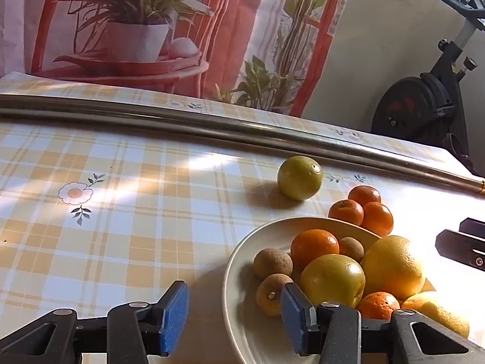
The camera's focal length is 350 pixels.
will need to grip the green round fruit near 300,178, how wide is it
Approx. 4.6 centimeters
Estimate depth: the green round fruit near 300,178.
Approx. 33.8 centimeters
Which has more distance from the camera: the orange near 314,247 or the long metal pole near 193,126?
The long metal pole
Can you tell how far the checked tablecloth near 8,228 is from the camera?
Approx. 22.9 centimeters
